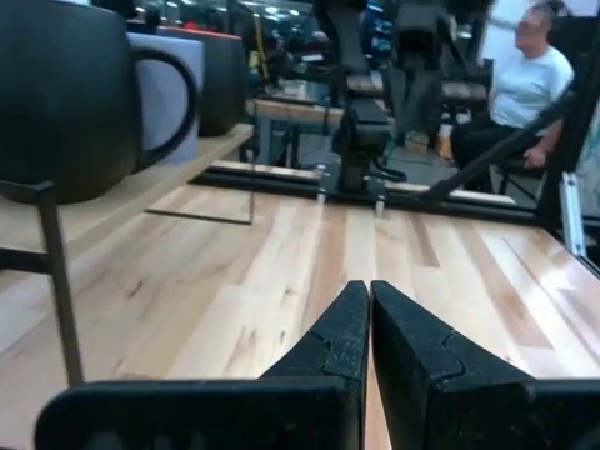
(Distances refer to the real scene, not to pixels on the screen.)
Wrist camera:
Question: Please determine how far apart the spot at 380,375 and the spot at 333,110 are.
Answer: 193.8 centimetres.

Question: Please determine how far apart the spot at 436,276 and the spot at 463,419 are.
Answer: 48.7 centimetres.

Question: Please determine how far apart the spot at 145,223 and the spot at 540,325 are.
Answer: 52.1 centimetres.

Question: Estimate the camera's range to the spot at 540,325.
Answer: 42.2 centimetres.

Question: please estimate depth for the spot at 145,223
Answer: 58.8 centimetres.

